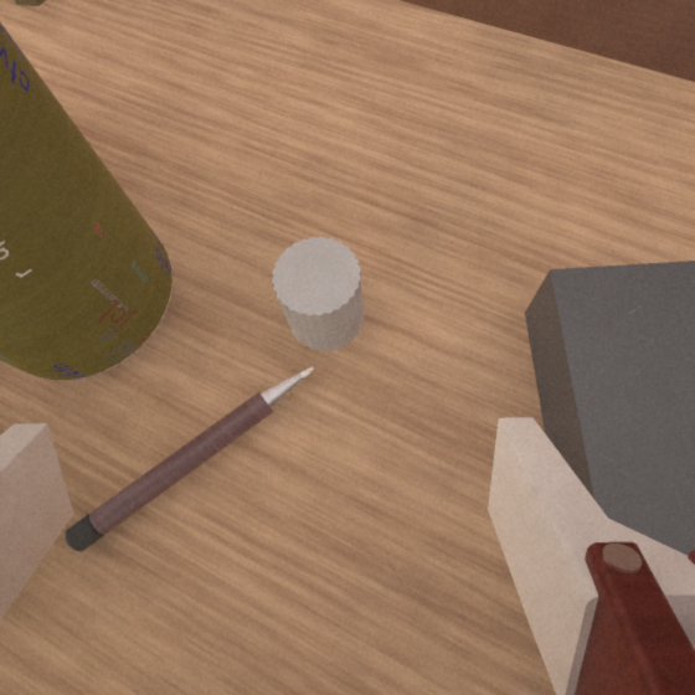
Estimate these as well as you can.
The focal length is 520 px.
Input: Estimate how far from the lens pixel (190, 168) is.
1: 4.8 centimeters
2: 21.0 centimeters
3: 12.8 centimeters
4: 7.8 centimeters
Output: 2
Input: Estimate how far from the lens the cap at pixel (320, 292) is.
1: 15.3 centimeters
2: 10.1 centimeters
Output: 1
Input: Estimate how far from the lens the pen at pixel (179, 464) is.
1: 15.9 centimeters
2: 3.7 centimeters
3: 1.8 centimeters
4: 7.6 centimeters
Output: 1
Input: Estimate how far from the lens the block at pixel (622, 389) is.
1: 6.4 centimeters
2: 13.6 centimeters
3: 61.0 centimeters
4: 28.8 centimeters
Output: 2
